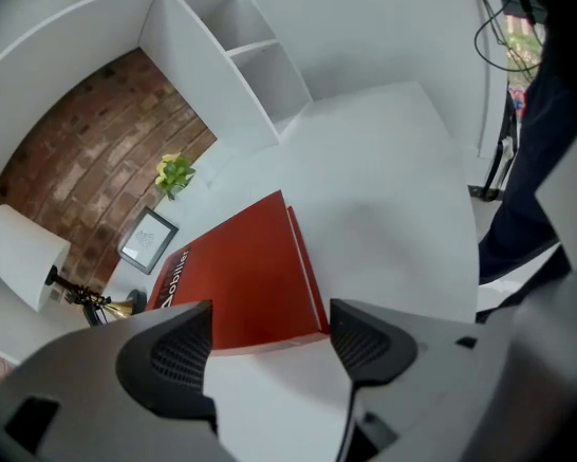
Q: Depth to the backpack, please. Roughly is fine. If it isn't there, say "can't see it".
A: can't see it
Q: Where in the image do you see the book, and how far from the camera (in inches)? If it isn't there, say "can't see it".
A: (239, 275), 5 inches
